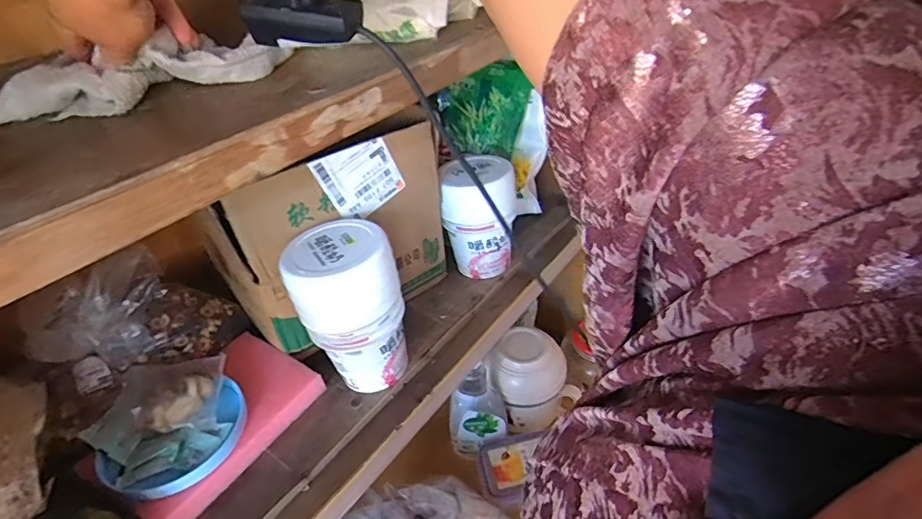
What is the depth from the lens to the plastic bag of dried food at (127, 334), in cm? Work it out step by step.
Opposite edges: (51, 431), (247, 321)
Physical size across the line of sight ≈ 22.7 cm
Size in the image = √((247 - 51)² + (431 - 321)²) = 225 px
Focal length ≈ 490 px
Depth = focal length · physical size / size in the image = 490 · 22.7 / 225 = 49.4 cm
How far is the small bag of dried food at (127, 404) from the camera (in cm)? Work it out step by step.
Opposite edges: (78, 435), (222, 372)
Physical size across the line of sight ≈ 14.9 cm
Size in the image = √((222 - 78)² + (435 - 372)²) = 157 px
Depth = focal length · physical size / size in the image = 490 · 14.9 / 157 = 46.5 cm
